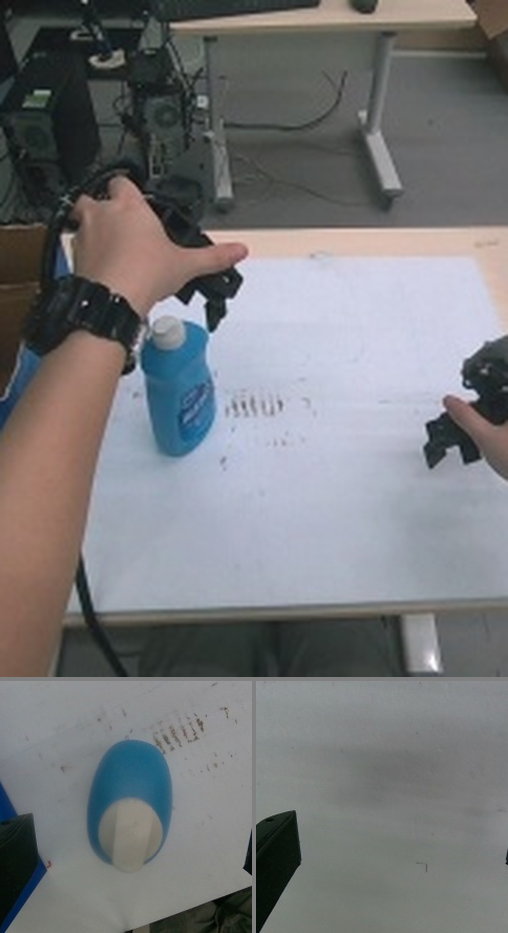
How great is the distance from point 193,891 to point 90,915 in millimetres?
156

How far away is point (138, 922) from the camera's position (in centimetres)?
34.1

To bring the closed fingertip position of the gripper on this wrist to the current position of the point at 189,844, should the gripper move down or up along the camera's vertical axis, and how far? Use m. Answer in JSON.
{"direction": "down", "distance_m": 0.044}

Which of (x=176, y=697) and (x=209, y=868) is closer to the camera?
(x=176, y=697)

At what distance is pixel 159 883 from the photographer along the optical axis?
0.33m

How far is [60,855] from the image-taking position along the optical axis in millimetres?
316

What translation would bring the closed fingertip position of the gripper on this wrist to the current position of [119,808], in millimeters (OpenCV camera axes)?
(-9, -7, 6)

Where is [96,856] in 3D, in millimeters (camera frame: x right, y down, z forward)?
(-42, 70, 318)

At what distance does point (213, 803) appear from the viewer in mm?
306

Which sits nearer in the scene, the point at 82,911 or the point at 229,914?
the point at 82,911

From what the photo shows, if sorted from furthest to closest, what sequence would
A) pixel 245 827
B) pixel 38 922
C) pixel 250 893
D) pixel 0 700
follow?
pixel 250 893
pixel 38 922
pixel 245 827
pixel 0 700

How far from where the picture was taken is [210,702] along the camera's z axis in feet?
0.92

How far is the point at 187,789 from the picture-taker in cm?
30.1

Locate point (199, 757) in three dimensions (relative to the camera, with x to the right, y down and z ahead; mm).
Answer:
(92, -63, 293)

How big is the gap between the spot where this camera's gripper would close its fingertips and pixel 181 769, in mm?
201

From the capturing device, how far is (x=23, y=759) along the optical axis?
28.7 centimetres

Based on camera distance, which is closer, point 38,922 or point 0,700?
point 0,700

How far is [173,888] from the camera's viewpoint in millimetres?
331

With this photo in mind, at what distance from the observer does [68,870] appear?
1.054 feet

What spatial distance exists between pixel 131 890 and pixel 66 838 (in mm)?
121

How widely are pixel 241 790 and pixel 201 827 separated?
7.1 centimetres

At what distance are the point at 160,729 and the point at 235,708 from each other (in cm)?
9.5

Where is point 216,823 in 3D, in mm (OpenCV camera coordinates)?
(123, 22, 312)

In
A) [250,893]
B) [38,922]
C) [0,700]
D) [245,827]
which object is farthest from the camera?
[250,893]

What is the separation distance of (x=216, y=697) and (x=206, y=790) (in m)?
0.11

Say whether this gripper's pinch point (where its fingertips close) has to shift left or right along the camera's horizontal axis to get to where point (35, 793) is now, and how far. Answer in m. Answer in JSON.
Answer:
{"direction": "left", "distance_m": 0.126}

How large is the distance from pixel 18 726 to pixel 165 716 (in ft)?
0.60
